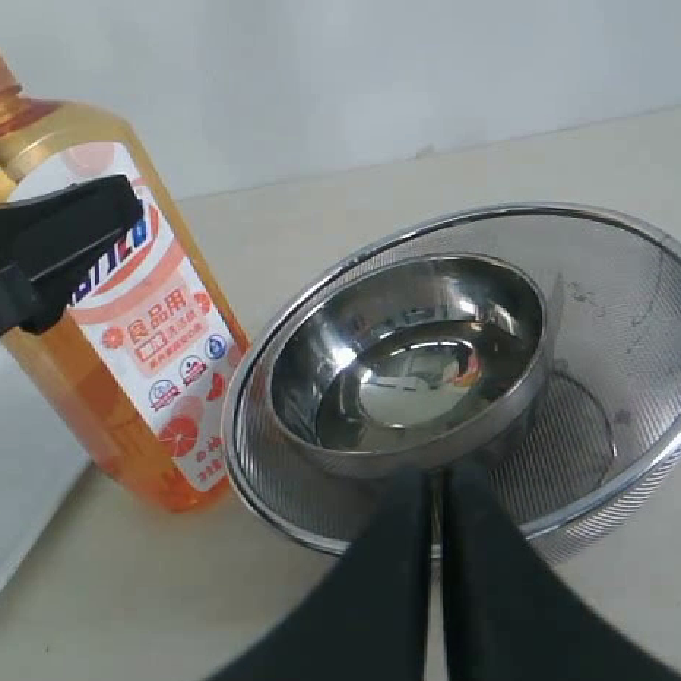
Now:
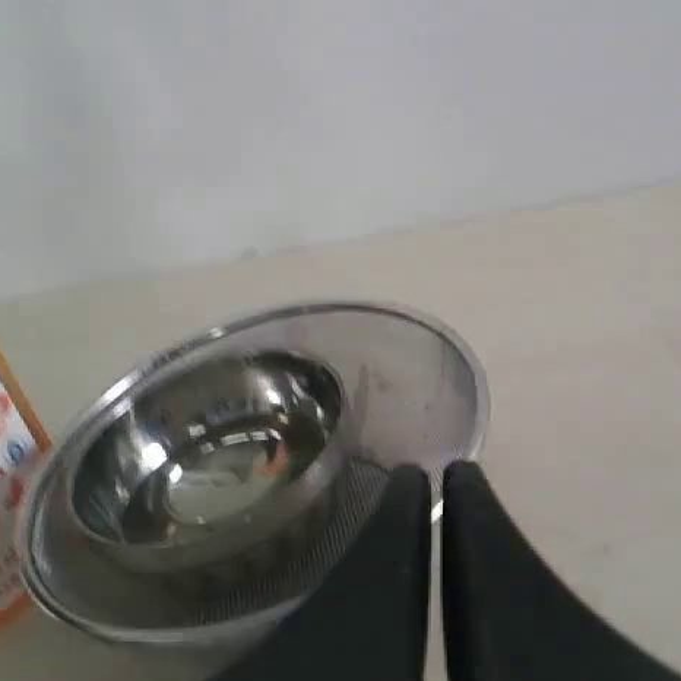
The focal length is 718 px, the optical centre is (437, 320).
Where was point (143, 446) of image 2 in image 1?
[335, 349]
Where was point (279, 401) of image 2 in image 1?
[471, 308]
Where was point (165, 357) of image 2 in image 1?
[354, 260]
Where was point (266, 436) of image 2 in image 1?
[457, 344]
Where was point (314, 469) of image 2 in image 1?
[516, 393]
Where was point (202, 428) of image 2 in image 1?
[391, 333]
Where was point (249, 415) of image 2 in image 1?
[439, 322]
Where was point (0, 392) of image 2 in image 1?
[201, 291]
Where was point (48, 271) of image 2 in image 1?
[239, 169]
